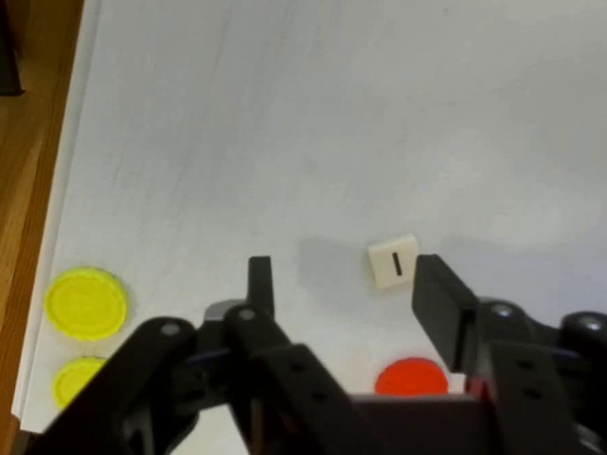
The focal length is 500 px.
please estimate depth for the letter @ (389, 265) In camera coordinates, the letter @ (389, 265) has a depth of 20.7 cm.
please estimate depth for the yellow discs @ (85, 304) In camera coordinates, the yellow discs @ (85, 304) has a depth of 18.8 cm.
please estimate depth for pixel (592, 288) In camera coordinates, pixel (592, 288) has a depth of 22.8 cm.
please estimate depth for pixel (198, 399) In camera coordinates, pixel (198, 399) has a depth of 11.6 cm.
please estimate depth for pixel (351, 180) In camera coordinates, pixel (351, 180) has a depth of 18.7 cm.
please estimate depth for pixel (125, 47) In camera coordinates, pixel (125, 47) has a depth of 15.3 cm.
